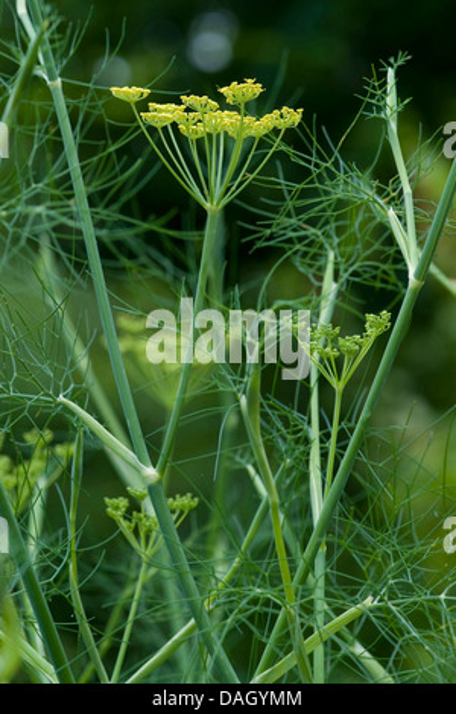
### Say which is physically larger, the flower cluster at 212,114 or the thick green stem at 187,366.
the thick green stem

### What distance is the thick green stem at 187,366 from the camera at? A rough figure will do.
46 centimetres

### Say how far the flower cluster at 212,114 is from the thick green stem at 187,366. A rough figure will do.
8 centimetres

